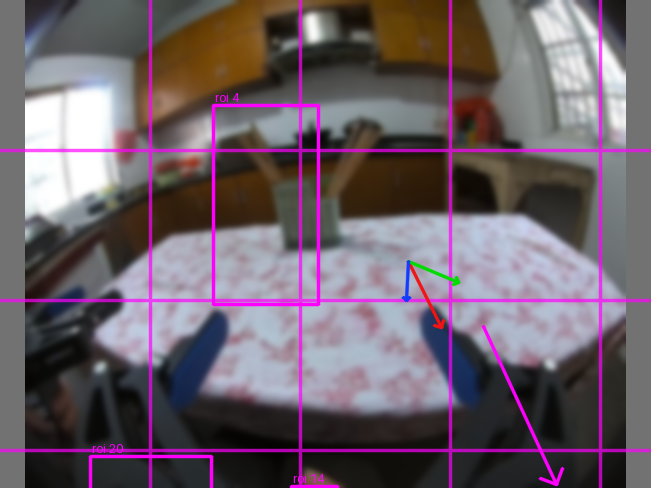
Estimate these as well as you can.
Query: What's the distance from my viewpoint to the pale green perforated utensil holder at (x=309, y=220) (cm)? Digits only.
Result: 46.8
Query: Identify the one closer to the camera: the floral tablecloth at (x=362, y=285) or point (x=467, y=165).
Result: floral tablecloth at (x=362, y=285)
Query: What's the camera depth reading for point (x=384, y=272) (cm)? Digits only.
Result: 38.0
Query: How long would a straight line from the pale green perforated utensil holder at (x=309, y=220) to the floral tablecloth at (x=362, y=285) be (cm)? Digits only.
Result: 18.2
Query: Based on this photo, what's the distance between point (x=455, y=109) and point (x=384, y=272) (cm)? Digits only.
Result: 212.2
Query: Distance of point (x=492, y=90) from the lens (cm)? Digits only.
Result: 138.4
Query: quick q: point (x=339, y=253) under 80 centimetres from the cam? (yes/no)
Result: Yes
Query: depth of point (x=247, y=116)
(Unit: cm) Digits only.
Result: 193.2
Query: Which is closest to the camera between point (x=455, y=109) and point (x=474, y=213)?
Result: point (x=474, y=213)
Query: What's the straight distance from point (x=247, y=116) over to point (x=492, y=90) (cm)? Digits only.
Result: 240.3
